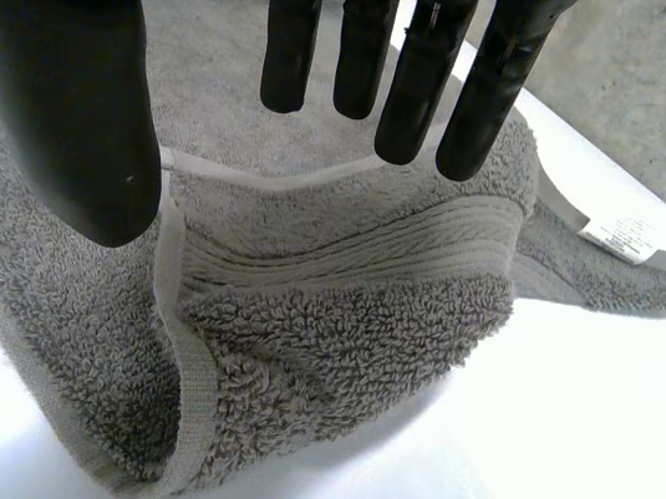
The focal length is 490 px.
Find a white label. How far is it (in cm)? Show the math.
Location: (624, 235)
Edge pixels: (612, 251), (631, 218)
Size in pixels = sqrt((631 - 612)^2 + (251 - 218)^2) = 38 px
Physical size: about 2.3 cm
Distance = focal length * physical size / size in pixels = 490 * 2.3 / 38 = 29.7 cm
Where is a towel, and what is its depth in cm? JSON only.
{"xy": [148, 339], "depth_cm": 14.9}
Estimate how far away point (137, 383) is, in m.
0.14
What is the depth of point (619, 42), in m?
0.58
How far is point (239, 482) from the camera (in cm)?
13.8
